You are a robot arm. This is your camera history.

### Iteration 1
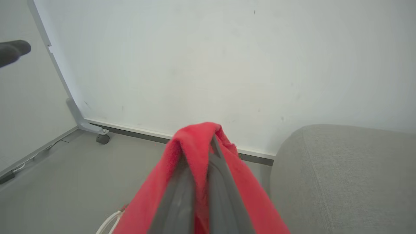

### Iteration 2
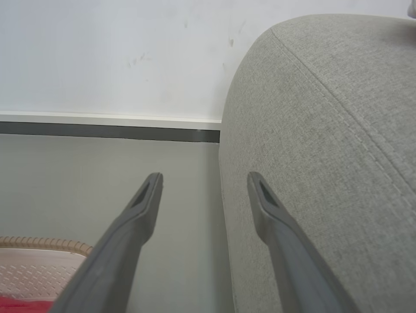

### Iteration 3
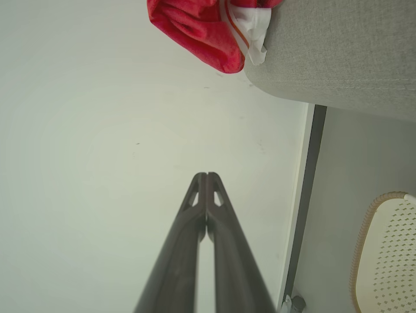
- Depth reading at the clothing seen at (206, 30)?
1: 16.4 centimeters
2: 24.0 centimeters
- 2
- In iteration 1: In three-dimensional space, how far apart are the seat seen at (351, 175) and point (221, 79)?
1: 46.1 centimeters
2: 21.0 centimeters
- 1
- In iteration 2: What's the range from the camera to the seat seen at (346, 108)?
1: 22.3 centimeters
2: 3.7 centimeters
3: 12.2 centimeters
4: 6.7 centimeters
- 3
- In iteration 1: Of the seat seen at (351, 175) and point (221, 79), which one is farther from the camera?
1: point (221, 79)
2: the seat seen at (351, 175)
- 1
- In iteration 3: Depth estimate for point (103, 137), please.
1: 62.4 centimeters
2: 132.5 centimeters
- 1
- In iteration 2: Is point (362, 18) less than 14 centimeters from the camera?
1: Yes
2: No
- 2
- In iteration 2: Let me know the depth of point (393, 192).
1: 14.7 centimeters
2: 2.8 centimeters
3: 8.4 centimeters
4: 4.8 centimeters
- 3
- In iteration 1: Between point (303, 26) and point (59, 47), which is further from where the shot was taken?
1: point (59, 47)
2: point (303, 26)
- 1
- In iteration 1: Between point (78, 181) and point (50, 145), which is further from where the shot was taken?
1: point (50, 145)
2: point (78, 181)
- 1
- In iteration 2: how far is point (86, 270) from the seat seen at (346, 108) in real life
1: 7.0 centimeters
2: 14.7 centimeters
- 2
